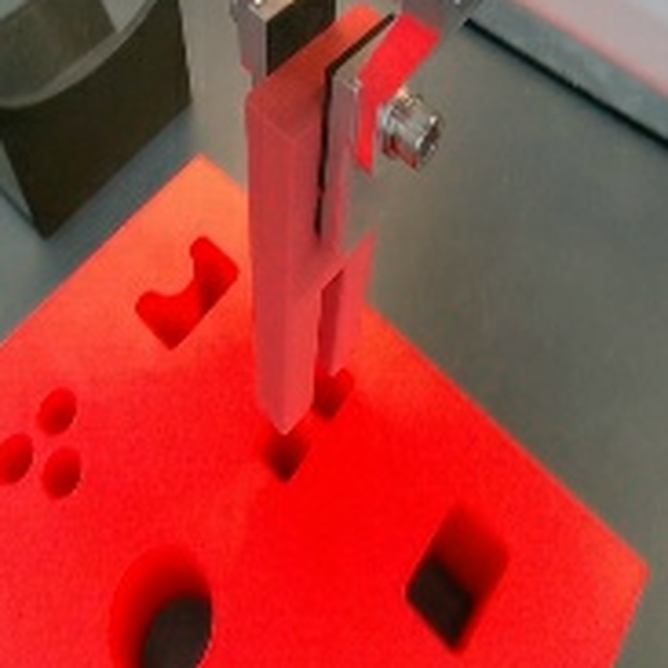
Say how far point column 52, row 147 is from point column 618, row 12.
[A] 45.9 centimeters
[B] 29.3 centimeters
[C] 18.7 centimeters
[B]
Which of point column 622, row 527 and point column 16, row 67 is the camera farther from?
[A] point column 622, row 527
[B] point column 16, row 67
[B]
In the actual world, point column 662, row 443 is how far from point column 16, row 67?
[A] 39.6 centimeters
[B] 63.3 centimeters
[A]
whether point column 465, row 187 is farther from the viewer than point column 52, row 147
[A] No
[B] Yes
[B]
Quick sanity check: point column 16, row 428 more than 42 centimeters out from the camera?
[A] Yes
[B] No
[B]
